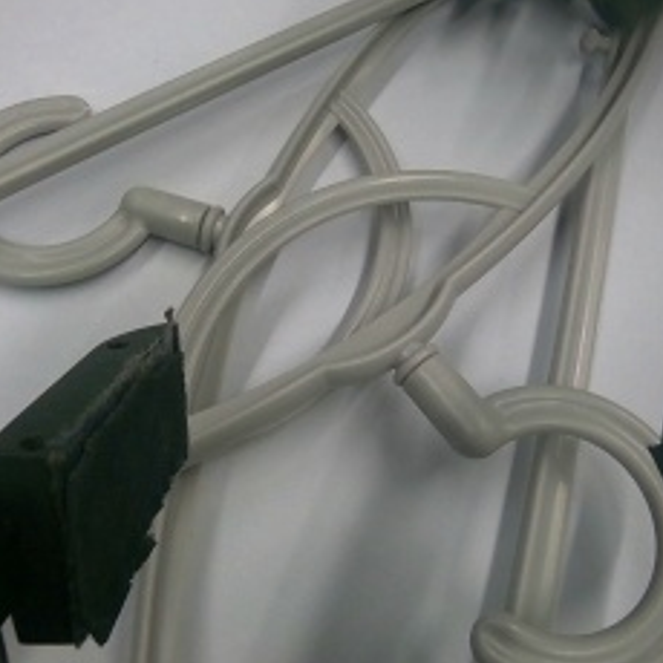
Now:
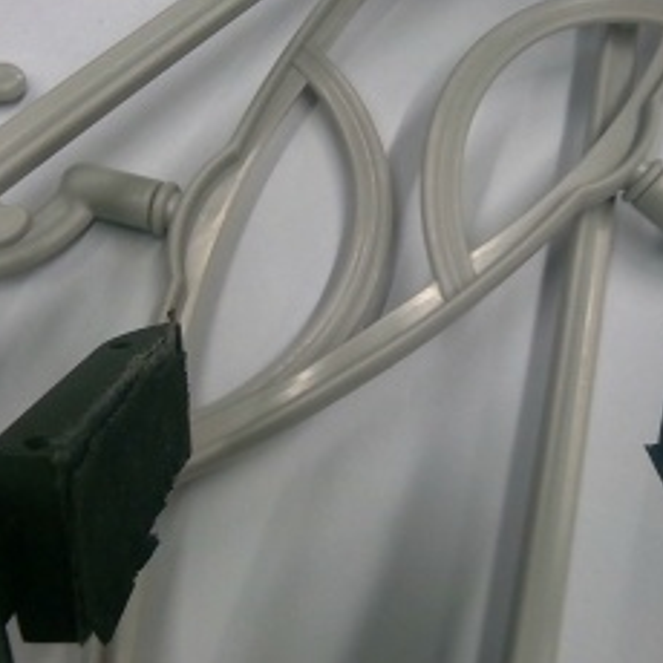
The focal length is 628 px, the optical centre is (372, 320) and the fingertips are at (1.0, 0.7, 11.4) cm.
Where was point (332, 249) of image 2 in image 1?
[358, 268]
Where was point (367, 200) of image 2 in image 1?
[390, 226]
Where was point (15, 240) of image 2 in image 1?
[77, 251]
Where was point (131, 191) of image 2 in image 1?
[183, 212]
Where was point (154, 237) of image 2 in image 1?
[201, 254]
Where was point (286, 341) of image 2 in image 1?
[314, 350]
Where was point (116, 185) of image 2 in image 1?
[170, 207]
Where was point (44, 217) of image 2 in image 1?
[104, 232]
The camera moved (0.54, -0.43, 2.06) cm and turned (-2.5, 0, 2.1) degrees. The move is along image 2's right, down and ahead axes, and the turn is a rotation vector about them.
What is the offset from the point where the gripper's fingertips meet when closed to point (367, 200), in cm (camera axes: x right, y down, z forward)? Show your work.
Match in image 1: (390, 226)
Lens distortion: small
Corrected for the turn = (390, 226) rotated by (2.5, 0, -2.1) degrees = (386, 197)
Parallax in x = 386 - 367 = 19 px
Pixels from centre = 386 - 372 = 14 px
Depth = (focal length · move right - pixels from centre · move ahead) / parallax = (628 · 0.54 - 14 · 2.06) / 19 = (339.12 - 28.84) / 19 = 310.28 / 19 = 16.3 cm
Right of the camera = (x - centre x) · depth / focal length = (367 - 372) · 16.3 / 628 = -0.1 cm
Down from the camera = (y - centre y) · depth / focal length = (200 - 320) · 16.3 / 628 = -3.1 cm
From the fingertips = (right, down, depth) - fingertips = (-0.1, -3.1, 16.3) - (1.0, 0.7, 11.4) = (-1.1, -3.8, 4.9) cm
Between the fingers? no
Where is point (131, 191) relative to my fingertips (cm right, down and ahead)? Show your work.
Match in image 1: (183, 212)
Lens distortion: small
Corrected for the turn = (183, 212) rotated by (2.5, 0, -2.1) degrees = (177, 191)
Parallax in x = 177 - 131 = 46 px
Pixels from centre = 177 - 372 = -195 px
Depth = (focal length · move right - pixels from centre · move ahead) / parallax = (628 · 0.54 - (-195) · 2.06) / 46 = (339.12 - (-401.7)) / 46 = 740.82 / 46 = 16.1 cm
Right of the camera = (x - centre x) · depth / focal length = (131 - 372) · 16.1 / 628 = -6.2 cm
Down from the camera = (y - centre y) · depth / focal length = (191 - 320) · 16.1 / 628 = -3.3 cm
From the fingertips = (right, down, depth) - fingertips = (-6.2, -3.3, 16.1) - (1.0, 0.7, 11.4) = (-7.2, -4.0, 4.7) cm
Between the fingers? no
